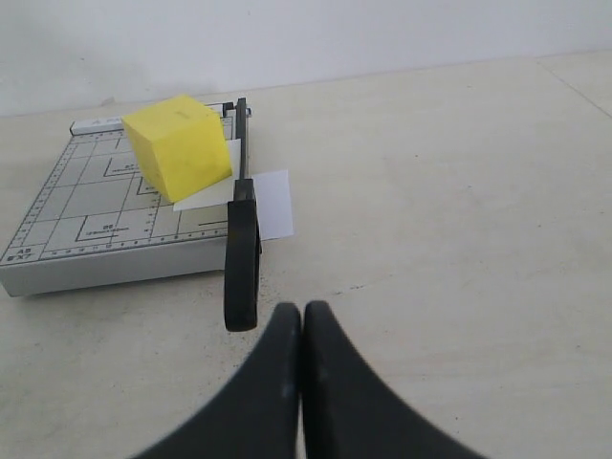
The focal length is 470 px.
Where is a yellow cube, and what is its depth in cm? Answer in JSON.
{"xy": [175, 134], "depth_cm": 36.9}
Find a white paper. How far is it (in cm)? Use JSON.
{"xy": [273, 195], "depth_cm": 45.8}
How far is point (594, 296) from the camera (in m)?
0.329
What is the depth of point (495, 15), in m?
0.634
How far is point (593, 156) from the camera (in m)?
0.464
